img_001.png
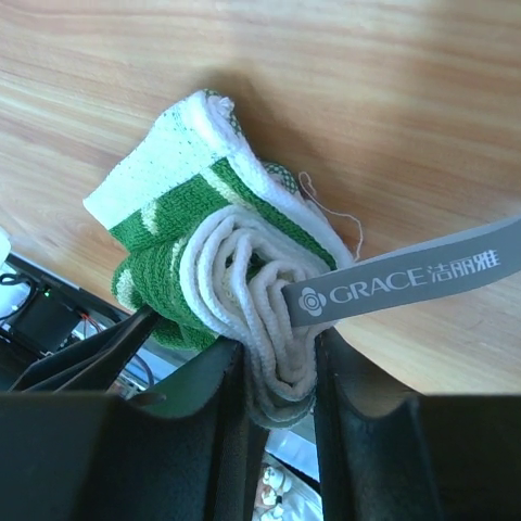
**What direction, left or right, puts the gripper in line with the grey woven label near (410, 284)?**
right

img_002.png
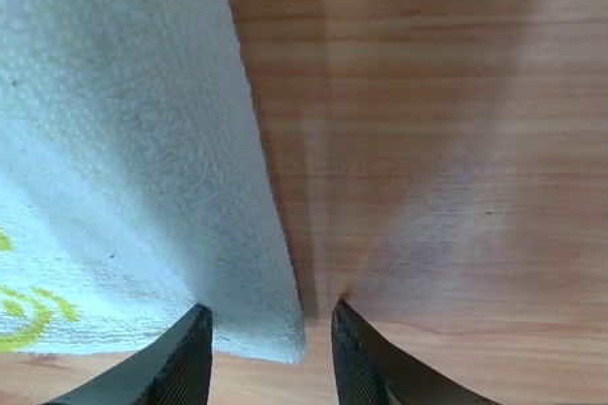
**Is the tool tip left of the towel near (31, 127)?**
no

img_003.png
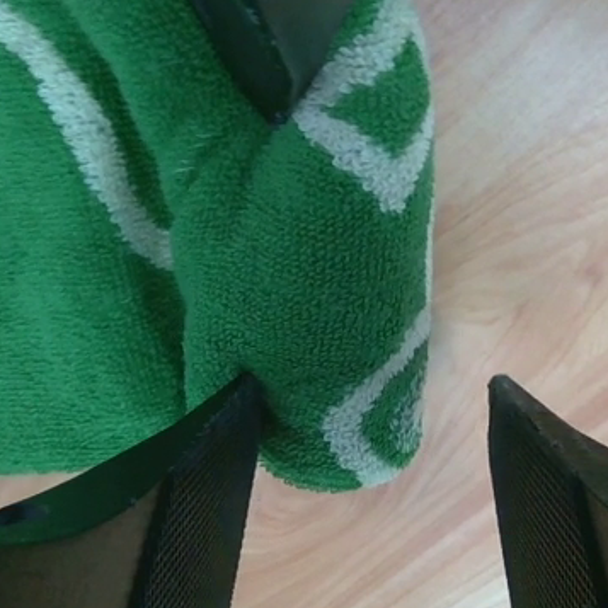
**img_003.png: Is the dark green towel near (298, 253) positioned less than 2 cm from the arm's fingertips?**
no

